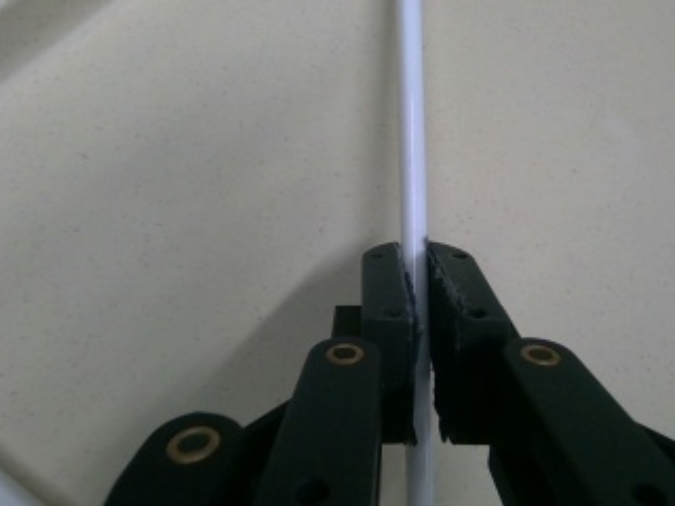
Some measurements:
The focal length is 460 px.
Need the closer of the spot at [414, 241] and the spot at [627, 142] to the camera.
the spot at [414, 241]
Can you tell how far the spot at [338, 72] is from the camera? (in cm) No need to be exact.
13 cm
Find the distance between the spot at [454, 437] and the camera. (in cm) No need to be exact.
8 cm
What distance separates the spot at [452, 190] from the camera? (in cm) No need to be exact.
13 cm
